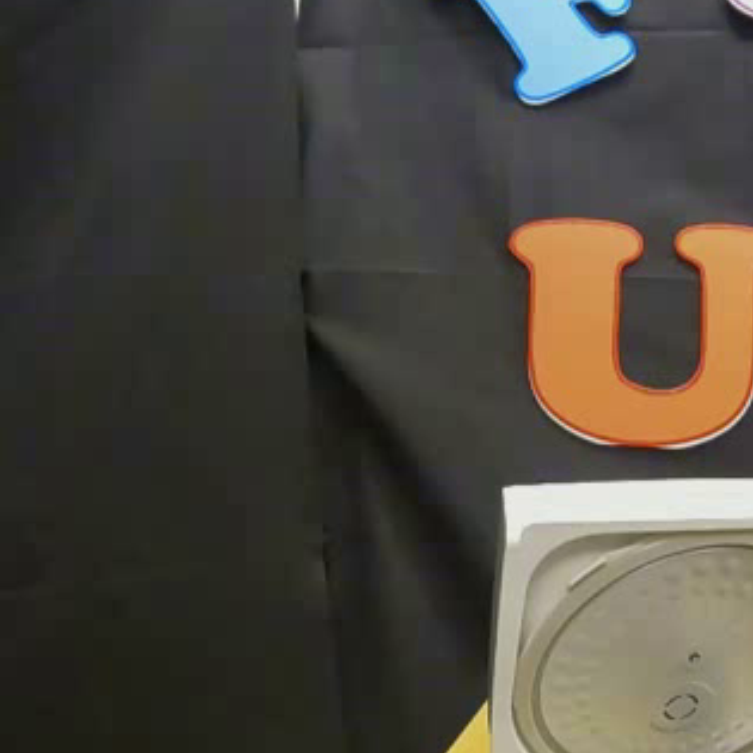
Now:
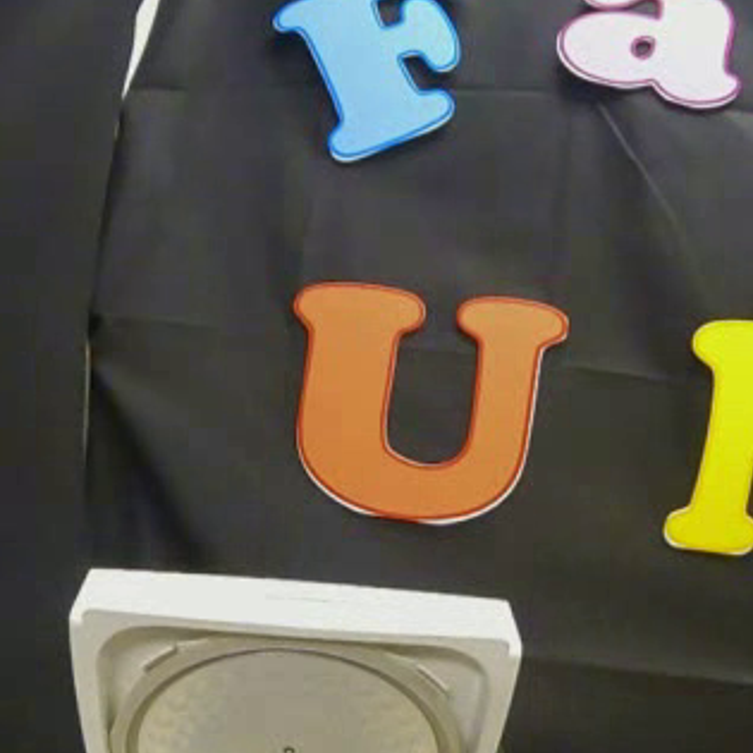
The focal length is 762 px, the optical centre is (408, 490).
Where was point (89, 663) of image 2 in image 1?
[521, 582]
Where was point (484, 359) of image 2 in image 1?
[706, 284]
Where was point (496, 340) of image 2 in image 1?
[715, 265]
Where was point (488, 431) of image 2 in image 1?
[719, 353]
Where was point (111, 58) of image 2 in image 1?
[273, 19]
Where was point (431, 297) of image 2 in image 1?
[646, 228]
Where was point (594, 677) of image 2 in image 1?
out of view
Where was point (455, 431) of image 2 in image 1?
[687, 355]
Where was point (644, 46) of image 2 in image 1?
out of view
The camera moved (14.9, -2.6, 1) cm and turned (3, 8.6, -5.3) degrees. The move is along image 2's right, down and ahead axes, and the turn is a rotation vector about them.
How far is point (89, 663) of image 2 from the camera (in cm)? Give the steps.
Same point in image 1: (521, 582)
Lens distortion: too large to triangulate
Depth by eye ≈ 34.2 cm
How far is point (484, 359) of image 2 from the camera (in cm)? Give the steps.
Same point in image 1: (706, 284)
Lens distortion: too large to triangulate
Depth by eye ≈ 80.8 cm
